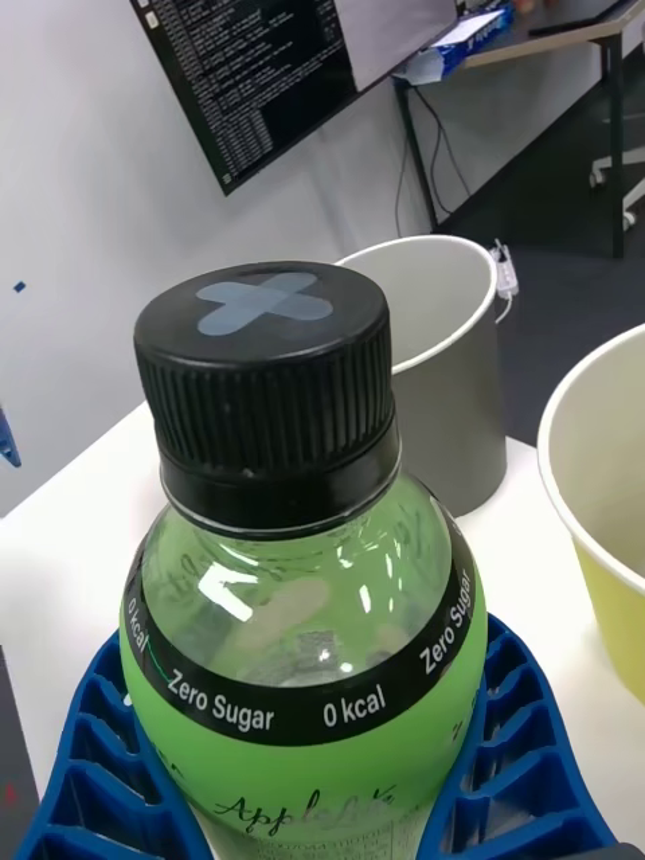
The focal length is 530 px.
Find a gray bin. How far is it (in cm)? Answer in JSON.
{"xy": [445, 348], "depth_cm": 38.5}
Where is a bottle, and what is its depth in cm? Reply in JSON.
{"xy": [301, 591], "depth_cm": 8.6}
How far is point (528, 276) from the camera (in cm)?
201.6
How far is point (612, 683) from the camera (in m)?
0.396
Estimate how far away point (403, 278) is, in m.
0.544
